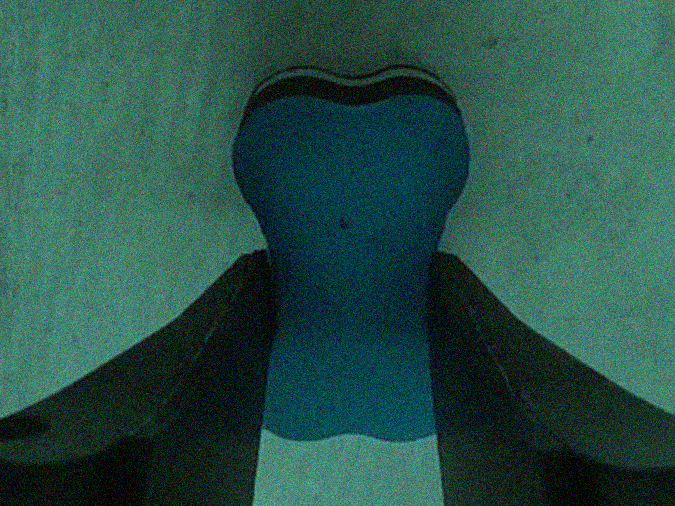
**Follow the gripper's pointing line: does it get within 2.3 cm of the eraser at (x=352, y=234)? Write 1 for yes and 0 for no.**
1

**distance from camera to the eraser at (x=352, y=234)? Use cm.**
14 cm, roughly.

